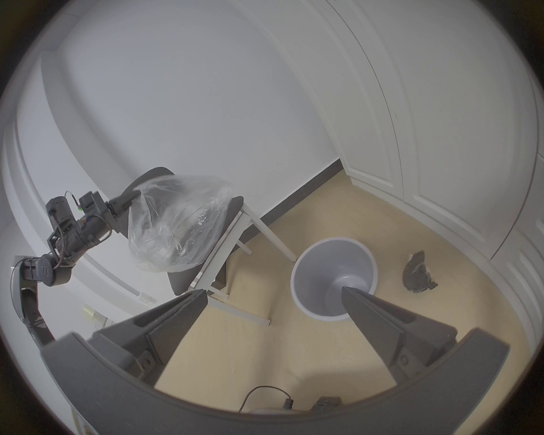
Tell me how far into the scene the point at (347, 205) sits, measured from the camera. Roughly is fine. 30 inches
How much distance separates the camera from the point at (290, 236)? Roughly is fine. 35 inches
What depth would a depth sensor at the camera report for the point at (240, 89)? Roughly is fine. 25 inches
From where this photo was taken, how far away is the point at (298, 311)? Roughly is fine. 21 inches
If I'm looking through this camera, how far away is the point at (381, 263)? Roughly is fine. 18 inches
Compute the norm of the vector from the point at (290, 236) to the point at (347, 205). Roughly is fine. 15 inches
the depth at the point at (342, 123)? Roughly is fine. 20 inches
